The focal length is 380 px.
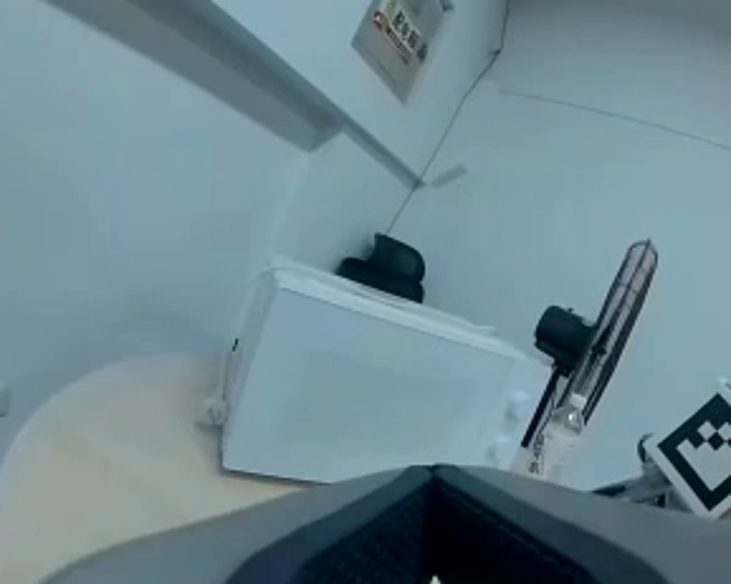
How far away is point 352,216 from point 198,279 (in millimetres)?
678

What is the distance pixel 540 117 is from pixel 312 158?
116.9cm

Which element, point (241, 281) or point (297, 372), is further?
point (241, 281)

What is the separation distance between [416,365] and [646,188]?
5.236ft

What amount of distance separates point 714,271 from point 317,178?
1.693 m

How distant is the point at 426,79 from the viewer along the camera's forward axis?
1531 mm

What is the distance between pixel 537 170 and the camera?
1.661 metres

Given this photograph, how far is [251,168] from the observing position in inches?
48.98

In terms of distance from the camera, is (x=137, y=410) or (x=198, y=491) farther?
(x=137, y=410)

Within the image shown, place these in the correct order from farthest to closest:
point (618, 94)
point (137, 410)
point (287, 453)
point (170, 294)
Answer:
point (618, 94) → point (170, 294) → point (137, 410) → point (287, 453)

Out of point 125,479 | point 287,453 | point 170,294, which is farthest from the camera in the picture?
point 170,294

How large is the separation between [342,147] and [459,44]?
33.76 inches

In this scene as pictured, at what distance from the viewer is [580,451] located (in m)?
1.397

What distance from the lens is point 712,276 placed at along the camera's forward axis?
1215 mm

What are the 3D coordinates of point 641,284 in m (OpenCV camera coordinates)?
(0.868, -0.022, 1.017)

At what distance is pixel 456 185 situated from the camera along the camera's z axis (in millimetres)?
1844

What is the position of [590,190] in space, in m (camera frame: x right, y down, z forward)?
(1.024, -0.471, 1.527)

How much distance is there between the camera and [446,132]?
1842mm

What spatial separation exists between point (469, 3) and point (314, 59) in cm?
104.8

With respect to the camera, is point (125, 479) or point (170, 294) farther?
point (170, 294)

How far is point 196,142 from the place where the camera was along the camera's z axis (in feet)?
3.458

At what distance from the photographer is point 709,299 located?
3.977 feet

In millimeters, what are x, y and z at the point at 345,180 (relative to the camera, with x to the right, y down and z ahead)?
(-86, -445, 1496)
